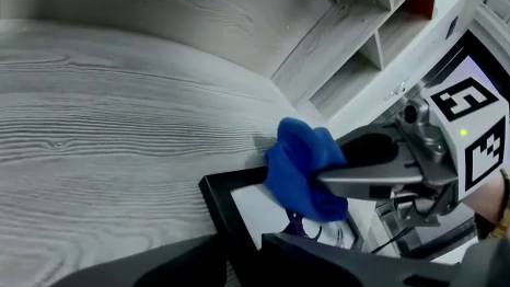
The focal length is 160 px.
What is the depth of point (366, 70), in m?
0.47
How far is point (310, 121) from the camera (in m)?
0.44
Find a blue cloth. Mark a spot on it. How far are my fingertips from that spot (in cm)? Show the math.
Where the fingertips would meet: pixel (256, 233), depth ≈ 11.0 cm
Blue cloth: pixel (304, 150), depth ≈ 15.9 cm
Ahead = object depth - fingertip depth = 15.9 - 11.0 = 4.9 cm
Right of the fingertips ≈ 5.2 cm
Down from the fingertips ≈ -6.0 cm
Straight-line distance = √(ahead² + right² + down²) = √(4.9² + 5.2² + (-6.0)²) = 9.3 cm
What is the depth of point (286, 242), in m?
0.07
